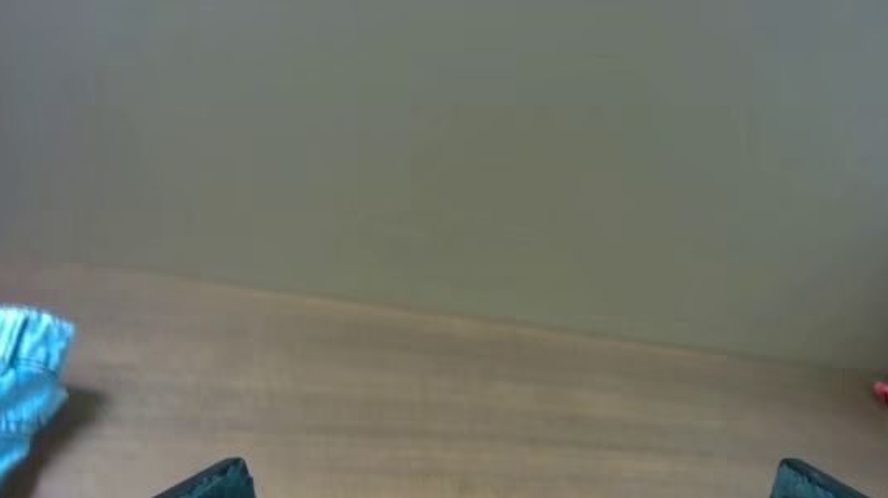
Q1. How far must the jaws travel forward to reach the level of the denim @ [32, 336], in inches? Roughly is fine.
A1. 8 inches

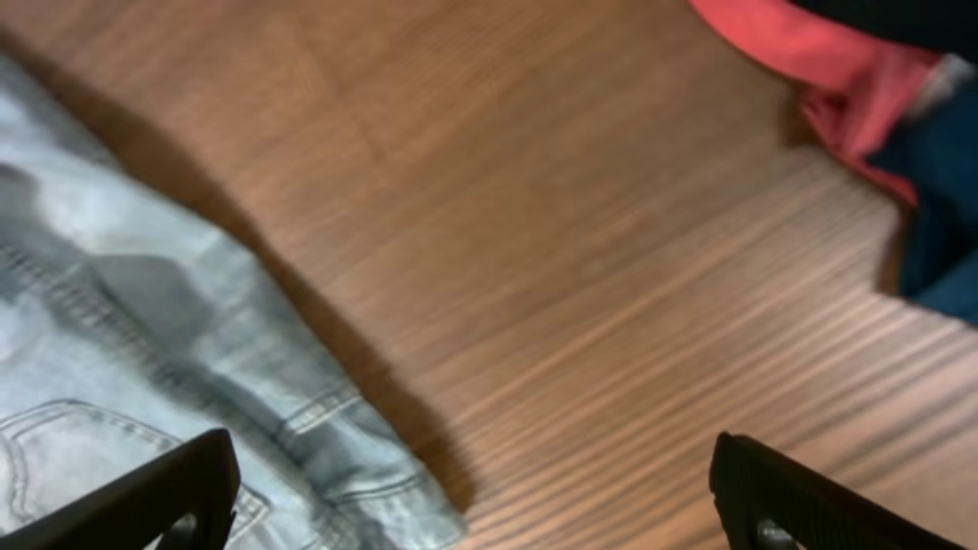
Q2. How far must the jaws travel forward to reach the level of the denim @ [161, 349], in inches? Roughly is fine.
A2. 5 inches

